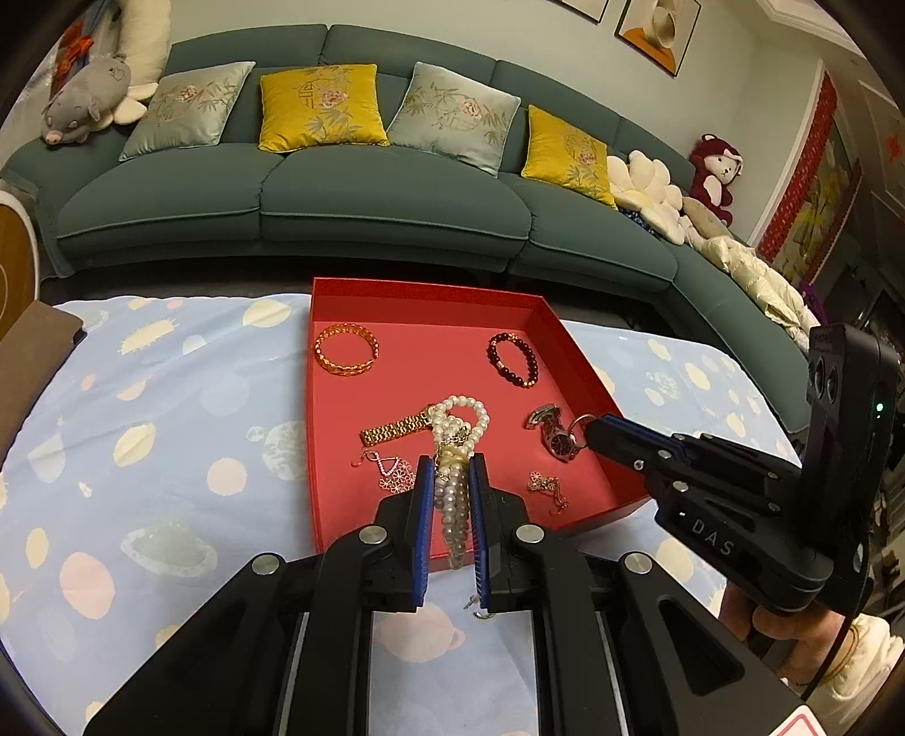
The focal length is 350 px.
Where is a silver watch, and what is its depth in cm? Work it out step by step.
Location: (557, 436)
Edges: (524, 420), (576, 438)
Size in the image = √((576 − 524)² + (438 − 420)²) = 55 px
Actual size ≈ 4.7 cm
Distance from the camera = focal length × actual size / size in the image = 350 × 4.7 / 55 = 29.9 cm
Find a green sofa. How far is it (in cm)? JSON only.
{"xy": [339, 193], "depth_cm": 69.5}
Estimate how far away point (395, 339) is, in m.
0.326
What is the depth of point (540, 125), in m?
1.088
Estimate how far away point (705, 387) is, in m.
0.458
